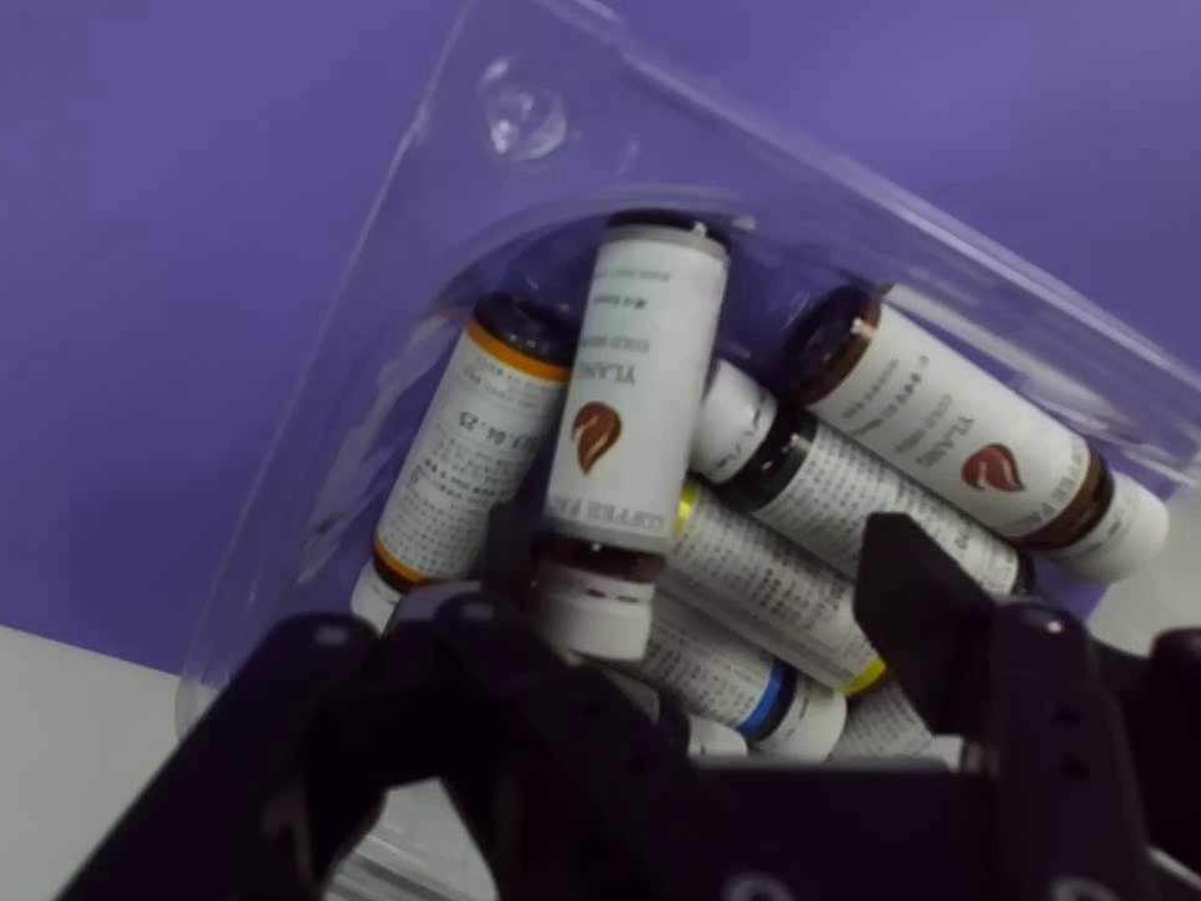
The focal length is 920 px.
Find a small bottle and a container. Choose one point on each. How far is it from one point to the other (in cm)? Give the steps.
Small bottle: pixel (743, 577), depth ≈ 18.3 cm
Container: pixel (571, 133), depth ≈ 17.5 cm
Gap in the image plane ≈ 9.3 cm
Depth gap = 18.3 − 17.5 = 0.8 cm
Total distance = √(gap in the image plane² + depth gap²) = √(9.3² + 0.8²) = 9.3 cm
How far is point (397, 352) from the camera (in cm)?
19.7
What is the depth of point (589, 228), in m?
0.180
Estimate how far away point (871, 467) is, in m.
0.174
